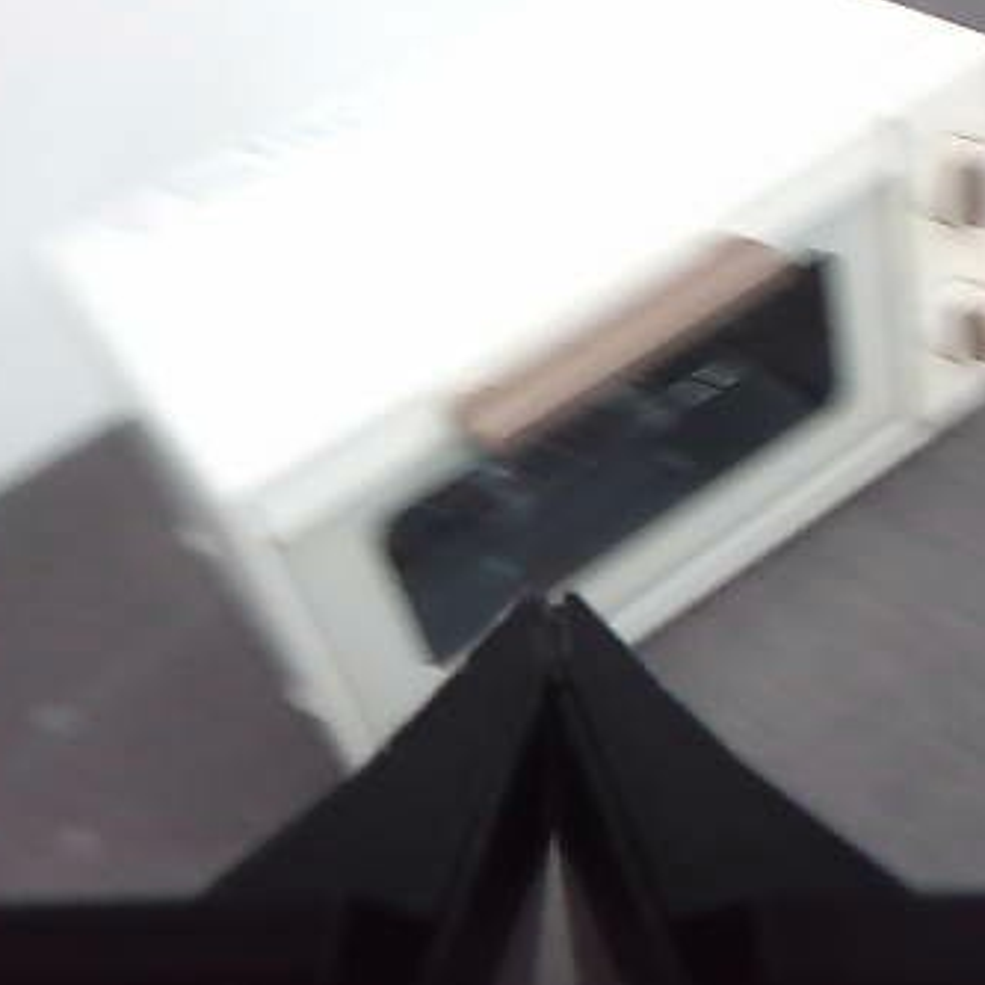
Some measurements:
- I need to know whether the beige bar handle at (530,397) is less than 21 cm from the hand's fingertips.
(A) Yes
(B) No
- B
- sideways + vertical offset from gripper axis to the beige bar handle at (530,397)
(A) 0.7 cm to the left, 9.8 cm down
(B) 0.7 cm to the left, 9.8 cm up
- A
